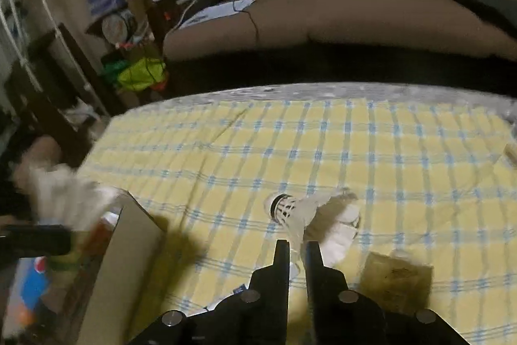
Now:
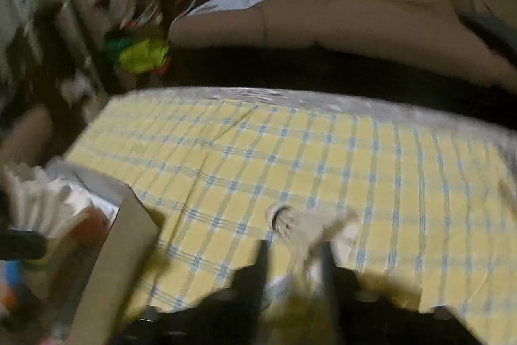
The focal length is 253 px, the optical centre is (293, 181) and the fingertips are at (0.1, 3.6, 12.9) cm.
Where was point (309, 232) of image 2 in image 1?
[304, 217]
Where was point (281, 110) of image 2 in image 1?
[275, 104]
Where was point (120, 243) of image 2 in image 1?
[125, 250]
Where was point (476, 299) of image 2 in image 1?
[493, 273]
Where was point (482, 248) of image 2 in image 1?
[495, 218]
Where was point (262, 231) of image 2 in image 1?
[264, 223]
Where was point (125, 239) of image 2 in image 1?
[130, 246]
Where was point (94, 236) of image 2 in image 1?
[102, 247]
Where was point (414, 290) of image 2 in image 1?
[424, 270]
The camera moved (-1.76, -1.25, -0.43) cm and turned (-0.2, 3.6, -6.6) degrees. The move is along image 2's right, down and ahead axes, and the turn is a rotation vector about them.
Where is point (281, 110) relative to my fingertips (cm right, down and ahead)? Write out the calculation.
Match in image 1: (275, 104)
Lens distortion: small
With the camera's turn undone = (275, 104) rotated by (0.2, -3.6, 6.6) degrees = (268, 100)
Disparity in x = 268 - 281 = -13 px
Pixels from centre = 268 - 293 = -25 px
Depth = (focal length * move right - pixels from centre * move ahead) / disparity = (253 * (-1.76) - (-25) * (-0.43)) / (-13) = (-445.28 - 10.75) / (-13) = -456.03 / (-13) = 35.1 cm
Right of the camera ~ -1.8 cm
Down from the camera ~ -10.2 cm
From the fingertips = (right, down, depth) - fingertips = (-1.8, -10.2, 35.1) - (0.1, 3.6, 12.9) = (-1.9, -13.8, 22.2) cm
Between the fingers? no
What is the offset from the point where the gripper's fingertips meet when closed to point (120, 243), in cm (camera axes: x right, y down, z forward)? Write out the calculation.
Match in image 1: (125, 250)
Lens distortion: too large to triangulate
Depth ~ 17.6 cm
Right of the camera ~ -15.0 cm
Down from the camera ~ 5.4 cm
From the fingertips = (right, down, depth) - fingertips = (-15.0, 5.4, 17.6) - (0.1, 3.6, 12.9) = (-15.1, 1.8, 4.7) cm
Between the fingers? no
